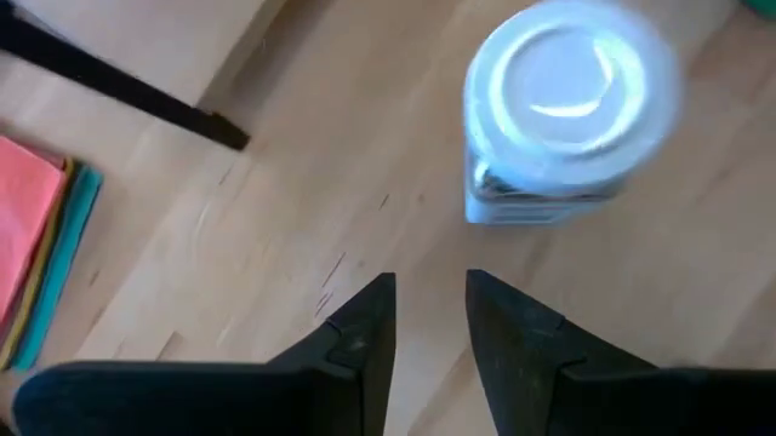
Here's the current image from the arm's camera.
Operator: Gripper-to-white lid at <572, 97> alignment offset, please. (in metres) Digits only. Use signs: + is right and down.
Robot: +0.03, -0.05
